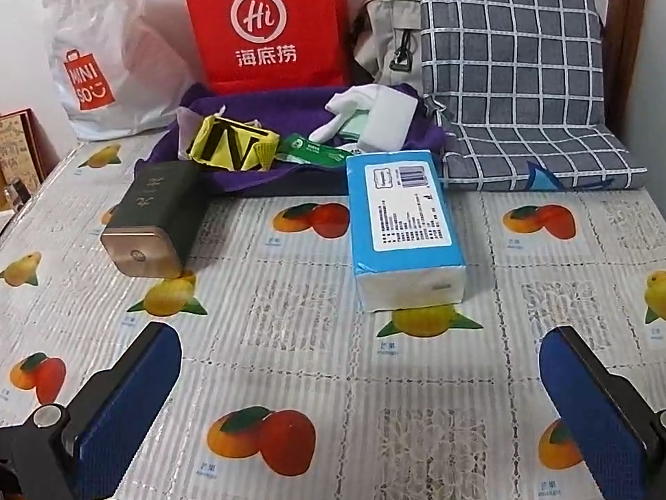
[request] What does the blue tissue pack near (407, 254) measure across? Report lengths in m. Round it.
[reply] Roughly 0.09m.
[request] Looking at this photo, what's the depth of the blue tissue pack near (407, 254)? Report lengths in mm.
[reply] Looks like 333mm.
